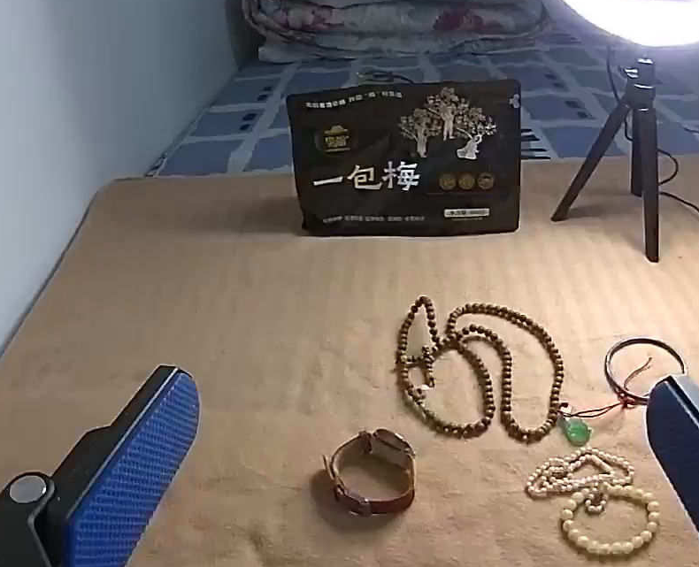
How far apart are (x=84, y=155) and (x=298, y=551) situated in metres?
0.558

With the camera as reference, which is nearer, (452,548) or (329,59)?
(452,548)

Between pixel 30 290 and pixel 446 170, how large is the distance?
47.8 cm

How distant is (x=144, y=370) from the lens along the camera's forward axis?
0.447 metres

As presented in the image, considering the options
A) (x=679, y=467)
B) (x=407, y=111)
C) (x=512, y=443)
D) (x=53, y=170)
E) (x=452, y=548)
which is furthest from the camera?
(x=53, y=170)

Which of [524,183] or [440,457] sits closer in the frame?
[440,457]

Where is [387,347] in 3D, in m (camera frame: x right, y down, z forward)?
(0.030, 0.053, 0.450)

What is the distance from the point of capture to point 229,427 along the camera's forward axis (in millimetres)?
395

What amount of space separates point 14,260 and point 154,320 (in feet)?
0.611

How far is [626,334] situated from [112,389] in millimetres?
439

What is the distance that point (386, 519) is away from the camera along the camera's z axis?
1.068 feet

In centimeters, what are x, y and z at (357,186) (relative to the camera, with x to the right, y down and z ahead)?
(0.7, -10.2, 56.9)

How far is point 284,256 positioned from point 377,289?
0.369 ft

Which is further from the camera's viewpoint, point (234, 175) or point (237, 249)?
point (234, 175)

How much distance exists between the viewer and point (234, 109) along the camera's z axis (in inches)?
39.11

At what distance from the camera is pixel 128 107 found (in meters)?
0.744

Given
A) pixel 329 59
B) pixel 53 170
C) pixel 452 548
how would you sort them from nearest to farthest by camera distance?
pixel 452 548, pixel 53 170, pixel 329 59

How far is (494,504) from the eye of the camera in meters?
0.323

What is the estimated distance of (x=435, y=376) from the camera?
0.421 meters

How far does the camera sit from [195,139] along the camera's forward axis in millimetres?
896

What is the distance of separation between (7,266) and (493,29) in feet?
3.614

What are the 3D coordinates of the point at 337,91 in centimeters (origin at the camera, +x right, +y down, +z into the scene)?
(-1.4, -18.9, 51.6)

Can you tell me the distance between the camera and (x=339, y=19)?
112.8 cm
